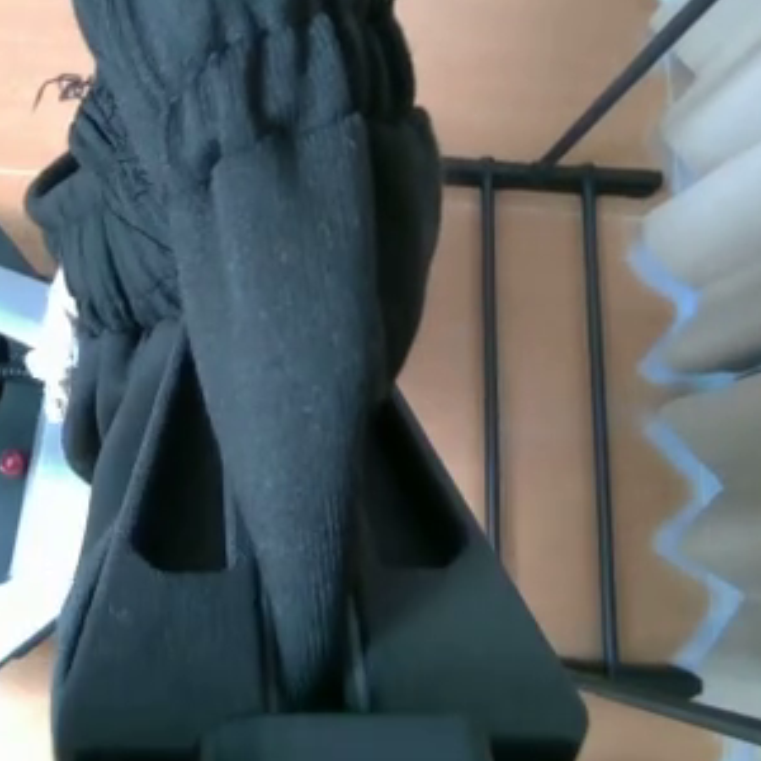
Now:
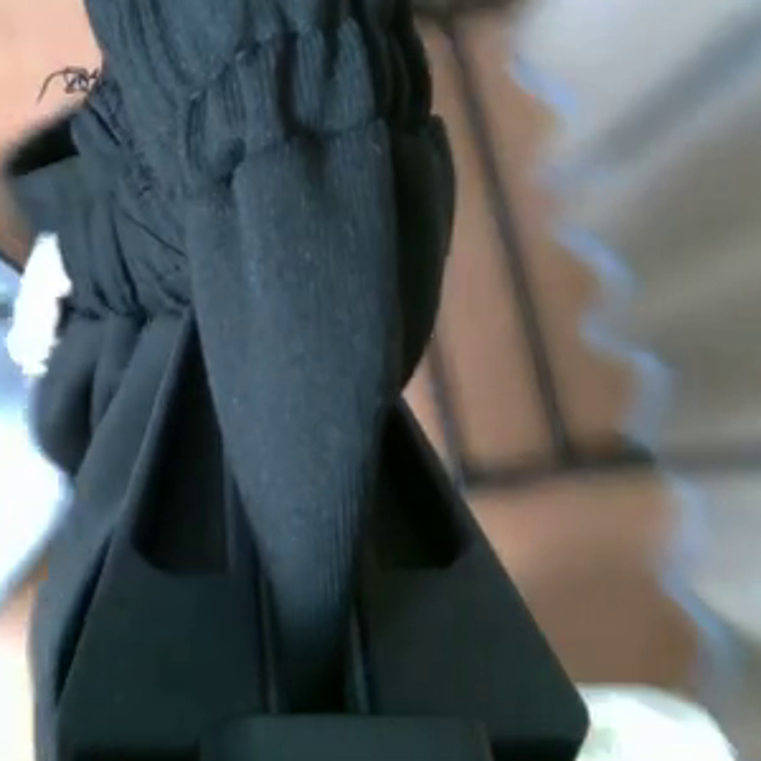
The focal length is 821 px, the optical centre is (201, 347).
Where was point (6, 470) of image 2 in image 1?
[46, 539]
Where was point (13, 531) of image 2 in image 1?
[37, 603]
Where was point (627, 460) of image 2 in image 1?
[677, 690]
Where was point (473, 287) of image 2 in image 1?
[552, 467]
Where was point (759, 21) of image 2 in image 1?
out of view
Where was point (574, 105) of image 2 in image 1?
[697, 310]
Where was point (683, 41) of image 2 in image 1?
out of view
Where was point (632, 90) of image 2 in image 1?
out of view
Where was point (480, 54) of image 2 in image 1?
[611, 236]
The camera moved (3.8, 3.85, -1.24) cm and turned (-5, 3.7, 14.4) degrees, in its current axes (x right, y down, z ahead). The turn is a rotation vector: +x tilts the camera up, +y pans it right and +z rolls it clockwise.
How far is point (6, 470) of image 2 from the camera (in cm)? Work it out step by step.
Match in image 1: (46, 539)
Lens distortion: small
Without the rotation = (46, 539) rotated by (5, -3.7, -14.4) degrees = (38, 506)
Parallax in y = 506 - 470 = 36 px
Pixels from centre = 506 - 347 = 159 px
Depth = (focal length * move down - pixels from centre * move ahead) / parallax = (821 * 3.85 - 159 * (-1.24)) / 36 = (3160.85 - (-197.16)) / 36 = 3358.01 / 36 = 93.3 cm
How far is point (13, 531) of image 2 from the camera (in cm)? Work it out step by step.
Match in image 1: (37, 603)
Lens distortion: small
Without the rotation = (37, 603) rotated by (5, -3.7, -14.4) degrees = (46, 568)
Parallax in y = 568 - 531 = 37 px
Pixels from centre = 568 - 347 = 221 px
Depth = (focal length * move down - pixels from centre * move ahead) / parallax = (821 * 3.85 - 221 * (-1.24)) / 37 = (3160.85 - (-274.04)) / 37 = 3434.89 / 37 = 92.8 cm
